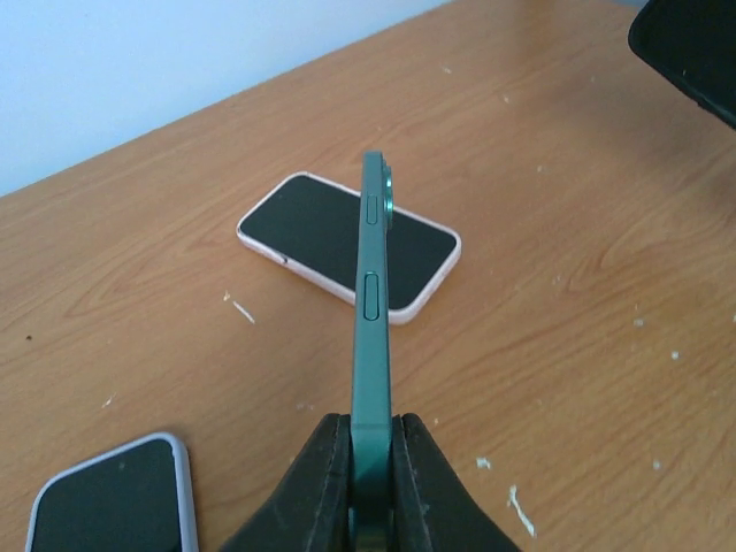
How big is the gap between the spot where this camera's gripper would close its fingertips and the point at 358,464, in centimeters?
1.6

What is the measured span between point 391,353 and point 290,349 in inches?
2.36

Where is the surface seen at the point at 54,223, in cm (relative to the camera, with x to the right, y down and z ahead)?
(-26.4, -4.6, 38.0)

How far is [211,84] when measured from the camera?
1.518 ft

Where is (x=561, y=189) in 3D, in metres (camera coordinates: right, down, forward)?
(0.138, -0.061, 0.312)

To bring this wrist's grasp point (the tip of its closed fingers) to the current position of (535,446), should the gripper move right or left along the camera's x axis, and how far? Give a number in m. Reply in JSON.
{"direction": "right", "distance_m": 0.079}

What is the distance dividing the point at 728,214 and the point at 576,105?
0.149 meters

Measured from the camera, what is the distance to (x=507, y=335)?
248 millimetres

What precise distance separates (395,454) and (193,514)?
0.178 meters

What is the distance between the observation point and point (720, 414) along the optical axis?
20.6 centimetres

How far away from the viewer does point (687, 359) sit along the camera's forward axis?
224 mm

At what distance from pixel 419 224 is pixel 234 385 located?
0.496 ft

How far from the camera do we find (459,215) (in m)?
0.311

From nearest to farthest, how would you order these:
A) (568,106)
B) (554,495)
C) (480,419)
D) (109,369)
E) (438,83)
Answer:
(554,495) < (480,419) < (109,369) < (568,106) < (438,83)

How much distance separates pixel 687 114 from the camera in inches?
13.43

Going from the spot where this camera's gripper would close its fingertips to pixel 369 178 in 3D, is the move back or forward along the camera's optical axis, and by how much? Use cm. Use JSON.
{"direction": "forward", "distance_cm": 5.2}

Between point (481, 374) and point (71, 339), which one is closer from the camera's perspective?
point (481, 374)

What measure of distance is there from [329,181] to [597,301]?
0.199m

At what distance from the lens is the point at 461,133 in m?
0.370

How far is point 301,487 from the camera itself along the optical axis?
63 millimetres

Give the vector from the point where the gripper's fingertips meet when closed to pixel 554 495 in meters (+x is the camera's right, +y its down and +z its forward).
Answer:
(0.083, 0.061, 0.101)

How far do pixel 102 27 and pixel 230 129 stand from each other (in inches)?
5.14

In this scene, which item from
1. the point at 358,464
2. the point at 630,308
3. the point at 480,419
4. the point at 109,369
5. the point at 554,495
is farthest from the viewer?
the point at 109,369

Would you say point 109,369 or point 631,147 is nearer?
point 109,369

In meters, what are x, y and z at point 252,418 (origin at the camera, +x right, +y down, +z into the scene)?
(-0.060, 0.076, 0.241)

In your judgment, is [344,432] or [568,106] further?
[568,106]

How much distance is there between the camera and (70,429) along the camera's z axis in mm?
254
